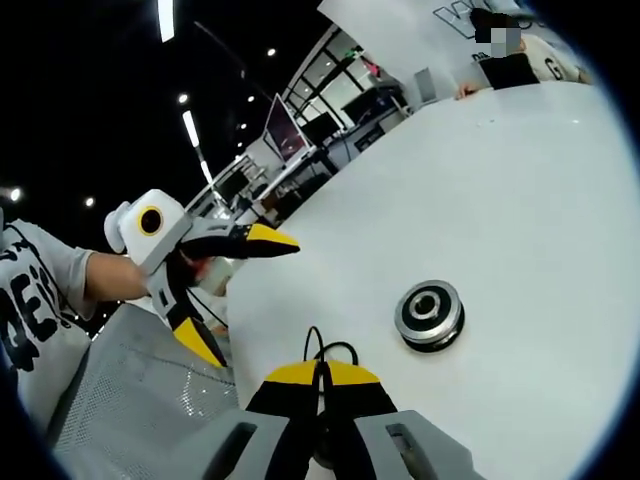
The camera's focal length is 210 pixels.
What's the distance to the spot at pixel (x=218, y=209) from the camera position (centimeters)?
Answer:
383.7 cm
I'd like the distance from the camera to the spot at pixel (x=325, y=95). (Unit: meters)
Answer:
2.823 m
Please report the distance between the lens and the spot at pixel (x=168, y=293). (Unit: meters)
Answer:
0.148 m
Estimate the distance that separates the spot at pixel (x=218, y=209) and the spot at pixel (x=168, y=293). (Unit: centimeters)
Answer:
427.8 cm
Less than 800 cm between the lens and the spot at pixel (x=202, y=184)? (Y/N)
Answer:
Y
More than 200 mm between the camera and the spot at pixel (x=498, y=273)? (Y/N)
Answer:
N
